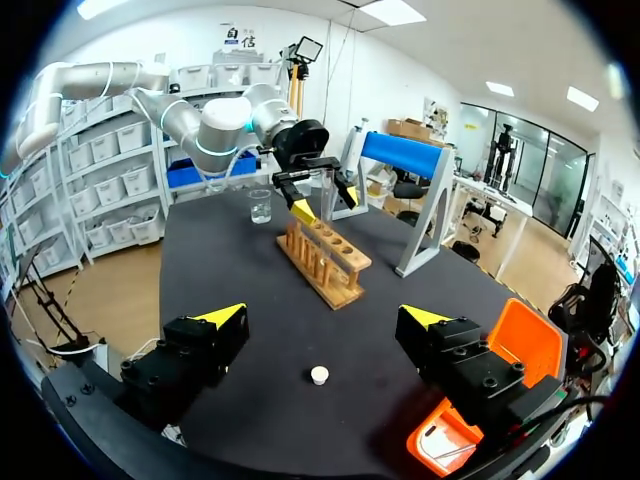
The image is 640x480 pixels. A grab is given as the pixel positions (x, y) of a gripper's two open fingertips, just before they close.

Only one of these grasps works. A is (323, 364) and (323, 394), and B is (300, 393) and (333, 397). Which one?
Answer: A

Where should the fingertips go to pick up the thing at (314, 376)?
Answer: [[303, 376], [335, 380]]

